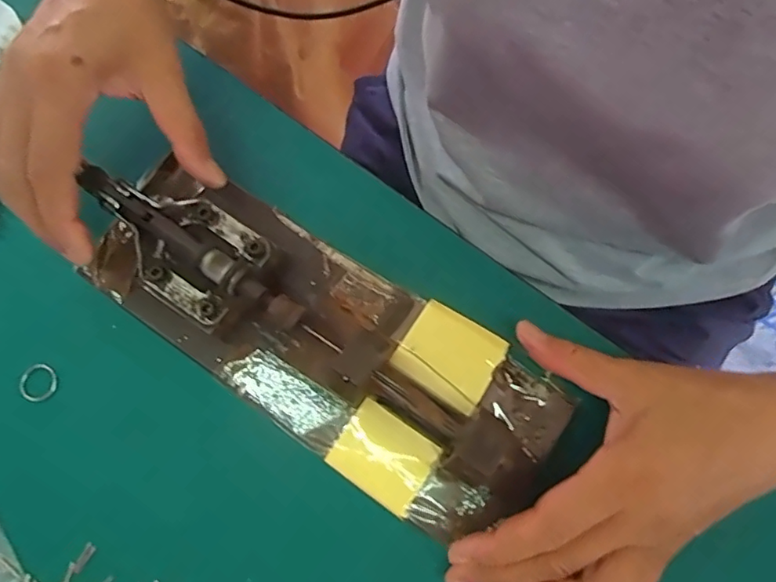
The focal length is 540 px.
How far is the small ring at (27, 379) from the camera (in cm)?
31.4
